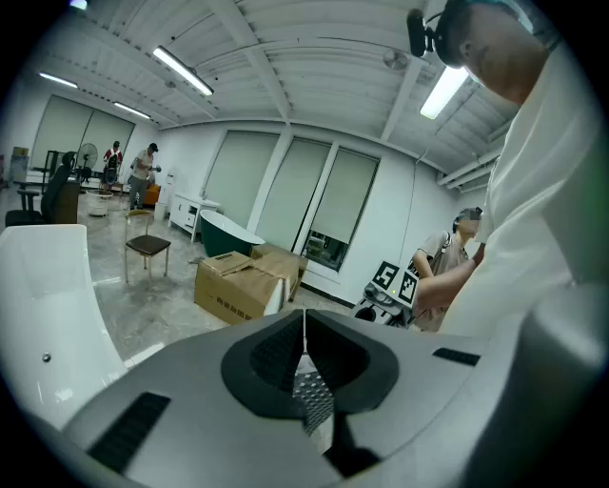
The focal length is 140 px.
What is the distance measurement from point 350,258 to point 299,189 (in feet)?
4.72

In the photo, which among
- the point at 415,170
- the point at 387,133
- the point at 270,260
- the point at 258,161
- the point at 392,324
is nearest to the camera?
the point at 392,324

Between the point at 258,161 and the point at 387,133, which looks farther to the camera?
the point at 258,161

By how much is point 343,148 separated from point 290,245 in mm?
1954

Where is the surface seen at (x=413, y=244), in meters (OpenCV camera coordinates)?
(1.723, 0.039, 1.933)

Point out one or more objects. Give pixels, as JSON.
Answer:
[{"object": "mat", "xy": [311, 396]}]

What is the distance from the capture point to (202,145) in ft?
8.89

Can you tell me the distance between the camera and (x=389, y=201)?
201.7 centimetres

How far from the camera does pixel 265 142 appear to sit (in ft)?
8.11

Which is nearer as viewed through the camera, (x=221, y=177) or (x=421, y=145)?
(x=421, y=145)

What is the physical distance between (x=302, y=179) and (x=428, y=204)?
2149 mm

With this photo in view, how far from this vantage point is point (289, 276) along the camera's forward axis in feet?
3.64

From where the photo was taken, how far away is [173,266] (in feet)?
4.74

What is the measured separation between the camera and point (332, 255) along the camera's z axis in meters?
2.39

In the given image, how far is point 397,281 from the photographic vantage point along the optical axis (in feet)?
0.80

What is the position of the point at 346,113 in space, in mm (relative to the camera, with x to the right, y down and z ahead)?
(673, -1982, 1740)

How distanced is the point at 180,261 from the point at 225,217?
3.919ft

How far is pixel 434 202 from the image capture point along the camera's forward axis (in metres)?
1.81
